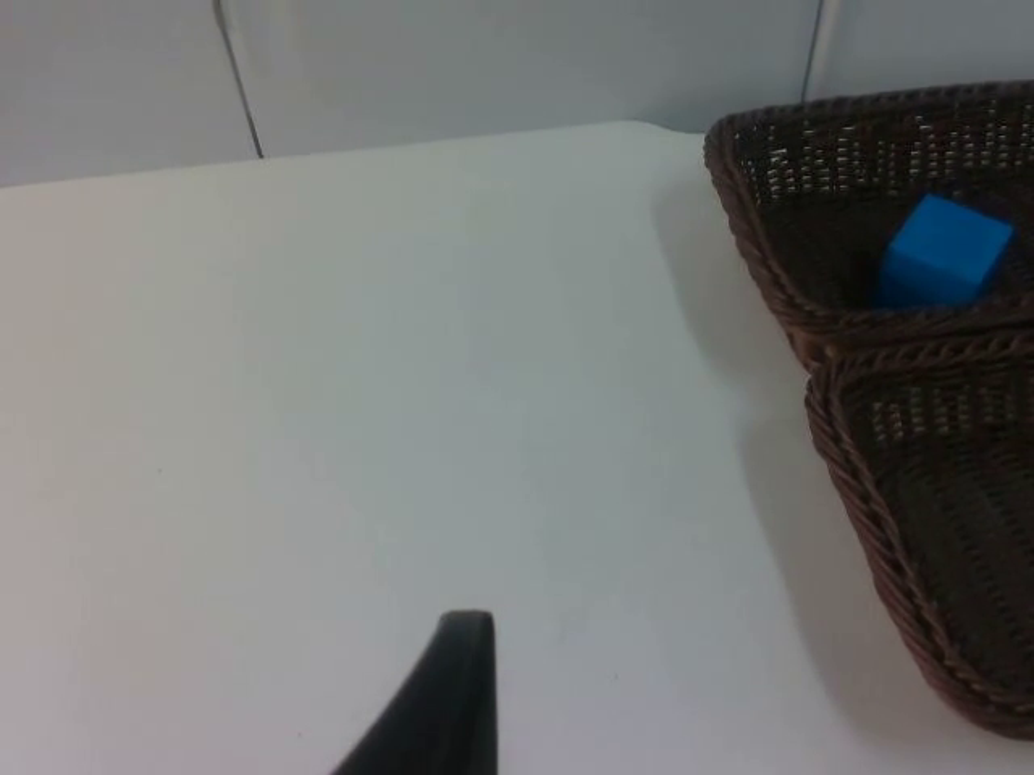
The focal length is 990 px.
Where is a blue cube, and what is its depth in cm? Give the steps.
Location: (942, 252)
Opposite edges: (887, 243), (987, 283)
Size in the image = sqrt((987 - 887)**2 + (283 - 243)**2) = 108 px
Real size ~ 5.3 cm
Depth = focal length * real size / size in the image = 990 * 5.3 / 108 = 48.6 cm
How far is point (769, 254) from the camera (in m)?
0.51
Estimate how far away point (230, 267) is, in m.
0.63
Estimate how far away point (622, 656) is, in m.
0.45
